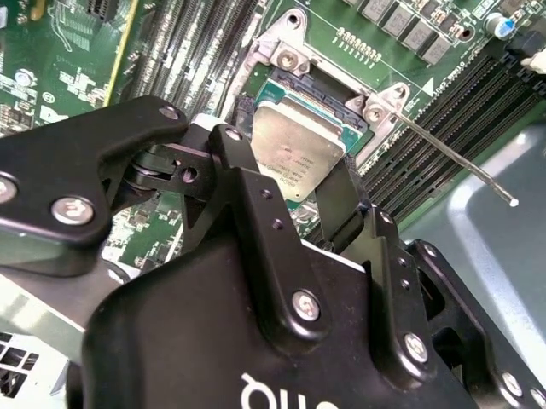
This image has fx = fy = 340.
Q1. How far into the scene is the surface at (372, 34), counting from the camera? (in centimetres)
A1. 13.5 cm

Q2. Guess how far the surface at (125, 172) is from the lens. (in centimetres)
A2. 10.2 cm

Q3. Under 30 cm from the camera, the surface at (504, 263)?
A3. yep

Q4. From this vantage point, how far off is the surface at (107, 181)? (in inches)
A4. 3.4 in

